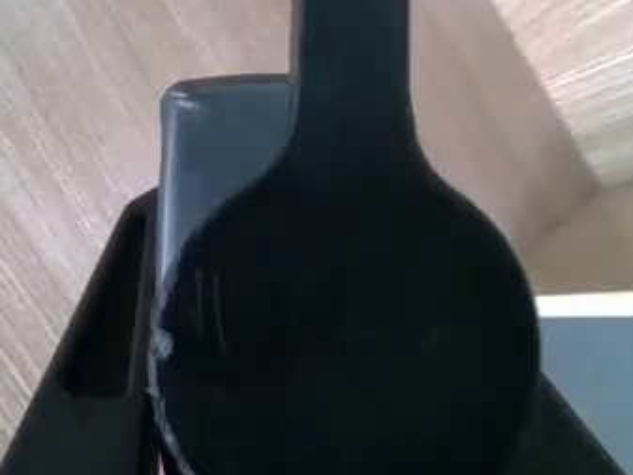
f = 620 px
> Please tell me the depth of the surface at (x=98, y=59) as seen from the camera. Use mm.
approximately 319 millimetres
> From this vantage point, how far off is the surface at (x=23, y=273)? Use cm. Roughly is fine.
approximately 28 centimetres
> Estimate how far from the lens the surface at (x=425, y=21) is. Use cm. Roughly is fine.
approximately 43 centimetres
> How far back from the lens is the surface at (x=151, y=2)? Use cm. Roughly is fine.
approximately 34 centimetres
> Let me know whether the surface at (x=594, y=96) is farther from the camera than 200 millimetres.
yes
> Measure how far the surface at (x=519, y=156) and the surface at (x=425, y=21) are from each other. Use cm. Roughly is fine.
approximately 11 centimetres
